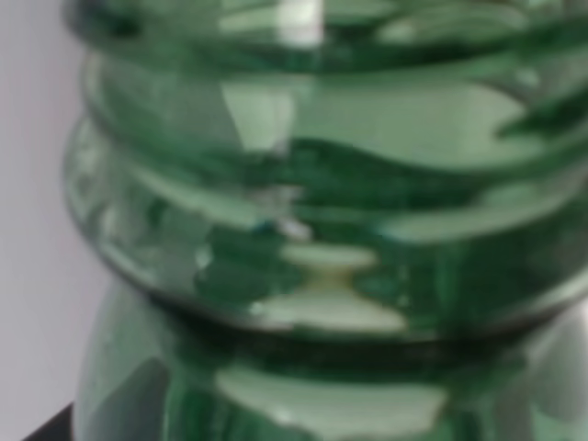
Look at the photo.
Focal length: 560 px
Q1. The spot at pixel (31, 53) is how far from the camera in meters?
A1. 0.27

